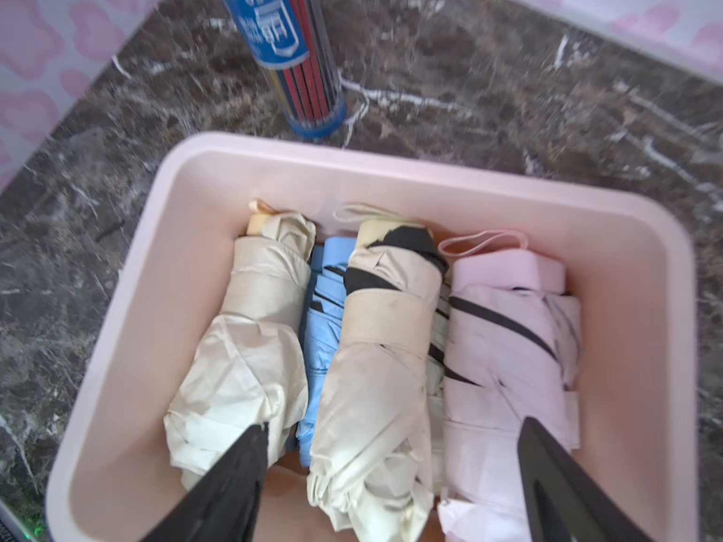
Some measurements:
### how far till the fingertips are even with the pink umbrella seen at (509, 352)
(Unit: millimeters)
Still 71 mm.

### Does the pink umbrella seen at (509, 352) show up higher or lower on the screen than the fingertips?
In the picture, the pink umbrella seen at (509, 352) appears higher than the fingertips.

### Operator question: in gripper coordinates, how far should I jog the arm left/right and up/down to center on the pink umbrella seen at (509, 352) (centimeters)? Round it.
The sideways and vertical offset from the gripper's axis to the pink umbrella seen at (509, 352) is 7 cm right and 3 cm down.

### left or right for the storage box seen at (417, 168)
Right.

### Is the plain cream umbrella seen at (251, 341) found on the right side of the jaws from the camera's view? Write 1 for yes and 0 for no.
0

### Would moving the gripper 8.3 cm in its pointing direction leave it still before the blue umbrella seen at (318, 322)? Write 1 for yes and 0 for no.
1

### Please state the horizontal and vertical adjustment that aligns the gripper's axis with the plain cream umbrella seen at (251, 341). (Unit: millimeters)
It's 84 mm left and 41 mm down in the gripper's frame.

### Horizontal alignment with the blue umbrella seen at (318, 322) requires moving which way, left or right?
Left!

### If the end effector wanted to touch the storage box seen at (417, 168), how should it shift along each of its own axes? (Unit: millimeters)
In the gripper's frame, the offset from the fingertips to the storage box seen at (417, 168) is 17 mm right, 53 mm up and 120 mm forward.

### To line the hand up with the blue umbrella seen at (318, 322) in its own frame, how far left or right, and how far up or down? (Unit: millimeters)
The in-plane displacement from the gripper axis to the blue umbrella seen at (318, 322) amounts to 46 mm left and 44 mm down.

